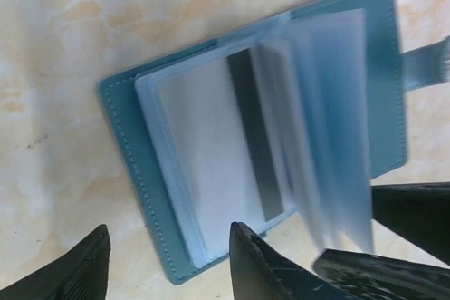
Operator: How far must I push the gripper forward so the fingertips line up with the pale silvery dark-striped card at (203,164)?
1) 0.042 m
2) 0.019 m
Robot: 1)
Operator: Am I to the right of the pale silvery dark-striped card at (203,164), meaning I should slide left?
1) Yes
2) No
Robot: 2)
